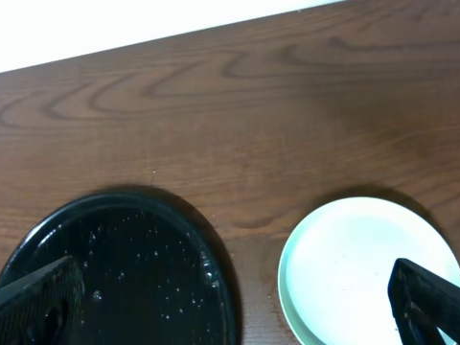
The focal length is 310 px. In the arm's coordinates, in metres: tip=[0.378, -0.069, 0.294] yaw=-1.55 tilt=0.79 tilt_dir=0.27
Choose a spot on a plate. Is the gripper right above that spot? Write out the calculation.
Plate: pixel (346, 243)
Where the gripper would land: (293, 281)
Error right in the picture ≈ 0.063 m
Error up in the picture ≈ 0.042 m
Picture right, in the arm's axes = (cos(yaw), sin(yaw)) = (cos(-1.55), sin(-1.55)) = (0.021, -1.000)
Picture up, in the arm's axes = (-sin(yaw), cos(yaw)) = (1.000, 0.021)
Move = error right · picture right + error up · picture up = 0.063 · (0.021, -1.000) + 0.042 · (1.000, 0.021) = (0.043, -0.062) m
Target = tip + move = (0.378, -0.069) + (0.043, -0.062) = (0.421, -0.131) m
Length of the move = √(0.043² + (-0.062)²) = 0.075 m
Lined up (within 0.02 m)? 0.075 ≥ 0.02, so no
